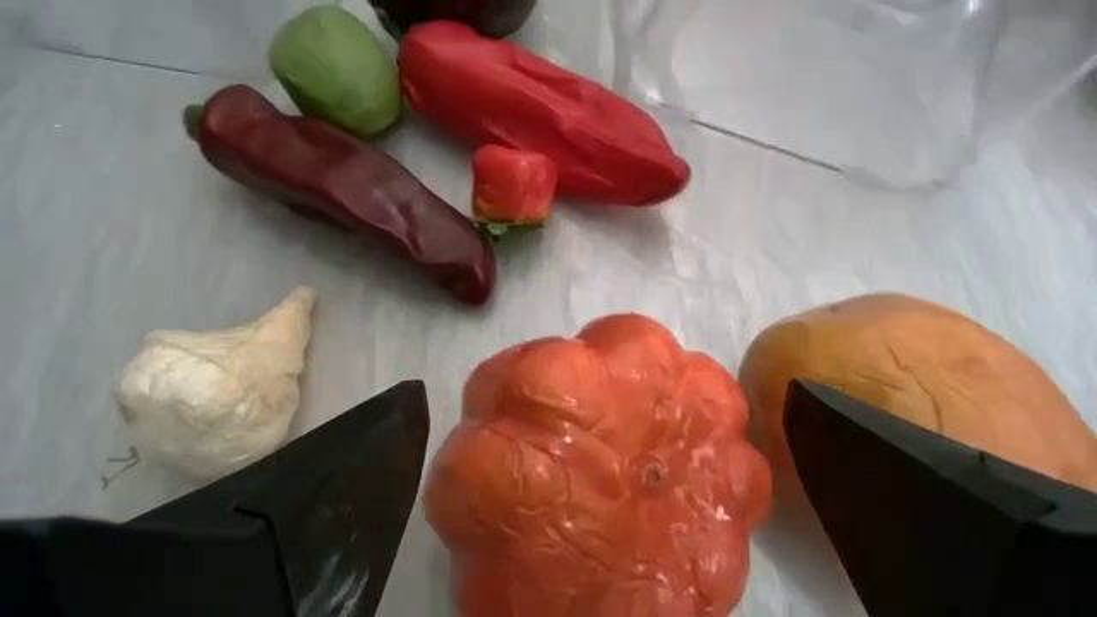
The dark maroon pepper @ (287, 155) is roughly 1.1 inches across.
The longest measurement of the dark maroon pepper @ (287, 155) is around 4.8 inches.
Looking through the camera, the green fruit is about 7.9 inches away.
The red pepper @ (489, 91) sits 8.1 inches from the camera.
